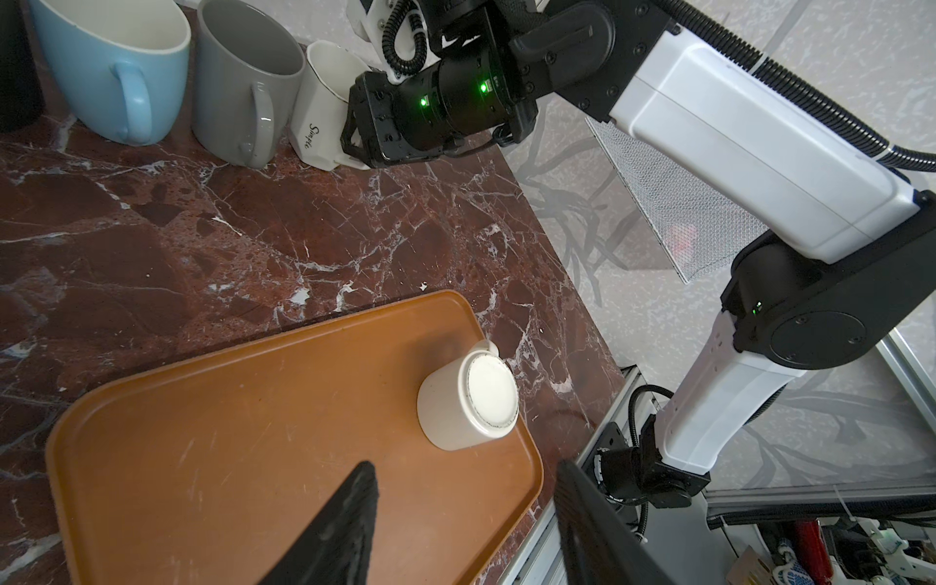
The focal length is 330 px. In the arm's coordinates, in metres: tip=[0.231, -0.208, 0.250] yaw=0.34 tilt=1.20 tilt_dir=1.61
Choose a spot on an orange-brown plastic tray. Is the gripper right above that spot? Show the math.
Orange-brown plastic tray: pixel (200, 458)
Spot straight below the gripper: (270, 522)
Gap right in the picture ≈ -0.058 m
Gap up in the picture ≈ 0.035 m
Picture right, in the arm's axes = (cos(yaw), sin(yaw)) = (cos(0.34), sin(0.34)) = (0.943, 0.333)
Picture up, in the arm's axes = (-sin(yaw), cos(yaw)) = (-0.333, 0.943)
Move = gap right × picture right + gap up × picture up = -0.058 × (0.943, 0.333) + 0.035 × (-0.333, 0.943) = (-0.066, 0.014) m
Target = tip + move = (0.231, -0.208) + (-0.066, 0.014) = (0.165, -0.194) m
Length of the move = √((-0.066)² + 0.014²) = 0.067 m
Lined up (within 0.02 m)? 0.067 ≥ 0.02, so no
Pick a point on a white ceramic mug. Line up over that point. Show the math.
White ceramic mug: pixel (469, 399)
Spot straight below the gripper: (270, 522)
Gap right in the picture ≈ 0.125 m
Gap up in the picture ≈ 0.090 m
Picture right, in the arm's axes = (cos(yaw), sin(yaw)) = (cos(0.34), sin(0.34)) = (0.943, 0.333)
Picture up, in the arm's axes = (-sin(yaw), cos(yaw)) = (-0.333, 0.943)
Move = gap right × picture right + gap up × picture up = 0.125 × (0.943, 0.333) + 0.090 × (-0.333, 0.943) = (0.088, 0.126) m
Target = tip + move = (0.231, -0.208) + (0.088, 0.126) = (0.319, -0.082) m
Length of the move = √(0.088² + 0.126²) = 0.154 m
Lined up to begin with (within 0.02 m)? 0.154 ≥ 0.02, so no
